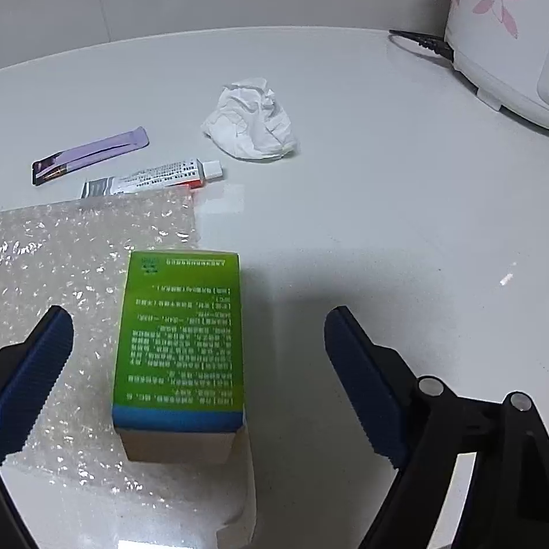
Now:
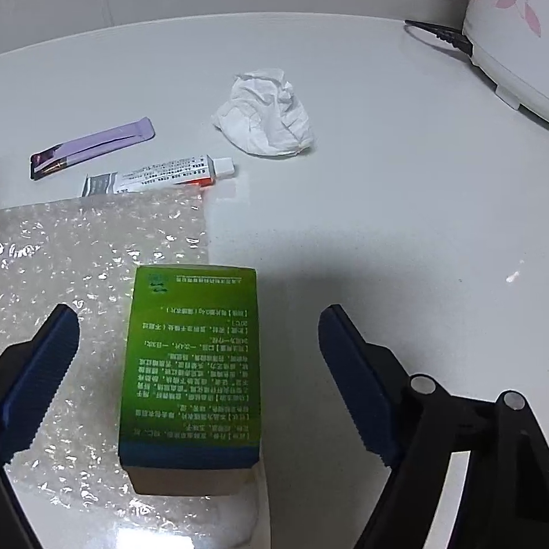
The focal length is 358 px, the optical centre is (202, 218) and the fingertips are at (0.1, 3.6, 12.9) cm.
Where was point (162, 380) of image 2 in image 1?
[152, 349]
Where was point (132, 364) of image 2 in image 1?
[126, 336]
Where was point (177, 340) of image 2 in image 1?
[166, 314]
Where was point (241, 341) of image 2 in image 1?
[224, 315]
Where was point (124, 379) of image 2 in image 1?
[119, 351]
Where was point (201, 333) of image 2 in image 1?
[188, 308]
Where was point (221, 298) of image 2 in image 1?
[207, 278]
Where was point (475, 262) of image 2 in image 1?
[460, 263]
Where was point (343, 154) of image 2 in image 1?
[327, 159]
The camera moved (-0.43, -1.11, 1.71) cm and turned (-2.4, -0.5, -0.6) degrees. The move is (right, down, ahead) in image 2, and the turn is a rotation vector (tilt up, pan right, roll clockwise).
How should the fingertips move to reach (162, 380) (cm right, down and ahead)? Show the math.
Same point in image 1: (152, 349)
Lens distortion: too large to triangulate
Estimated depth ≈ 11.0 cm
Right of the camera ≈ -1.3 cm
Down from the camera ≈ 5.4 cm
Offset = (right, down, depth) - fingertips = (-1.3, 5.4, 11.0) - (0.1, 3.6, 12.9) = (-1.4, 1.8, -1.9) cm
Between the fingers? maybe
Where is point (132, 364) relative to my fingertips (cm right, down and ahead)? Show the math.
Same point in image 1: (126, 336)
Lens distortion: too large to triangulate
Estimated depth ≈ 11.4 cm
Right of the camera ≈ -2.4 cm
Down from the camera ≈ 5.0 cm
Offset = (right, down, depth) - fingertips = (-2.4, 5.0, 11.4) - (0.1, 3.6, 12.9) = (-2.5, 1.4, -1.5) cm
Between the fingers? maybe
